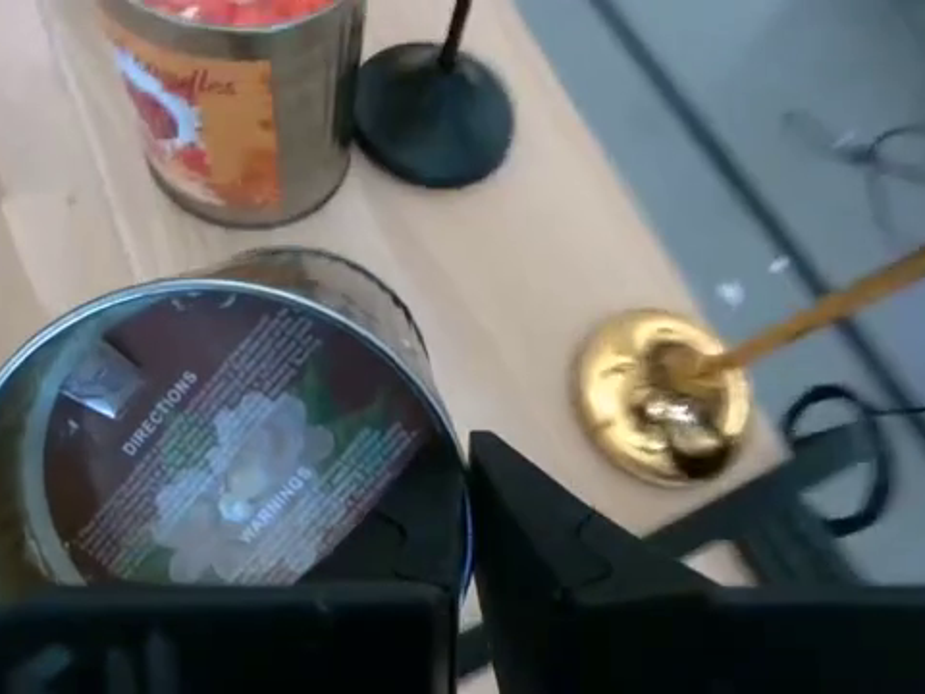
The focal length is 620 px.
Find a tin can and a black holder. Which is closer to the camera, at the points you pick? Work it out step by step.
Tin can: at (237, 89), depth ≈ 16.1 cm
Black holder: at (436, 114), depth ≈ 23.9 cm
Depths: 16.1 < 23.9
Closer: tin can
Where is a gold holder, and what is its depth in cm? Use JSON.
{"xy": [661, 384], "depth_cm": 21.6}
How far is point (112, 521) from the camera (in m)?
0.122
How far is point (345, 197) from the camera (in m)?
0.238
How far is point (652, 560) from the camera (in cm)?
6.2
